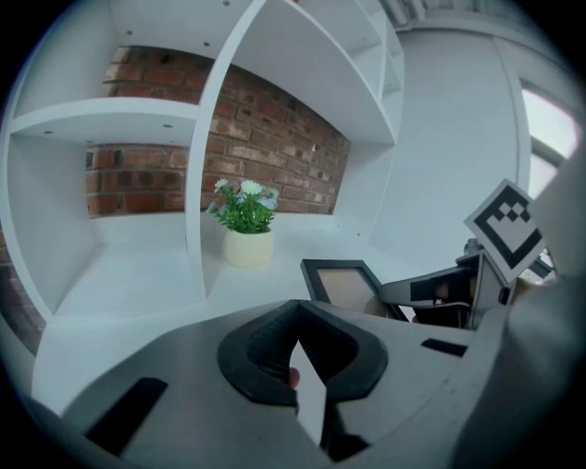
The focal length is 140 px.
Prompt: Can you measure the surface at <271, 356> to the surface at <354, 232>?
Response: 71.6 centimeters

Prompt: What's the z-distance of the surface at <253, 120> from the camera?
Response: 37.8 centimeters

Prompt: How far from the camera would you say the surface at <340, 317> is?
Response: 7.6 centimeters

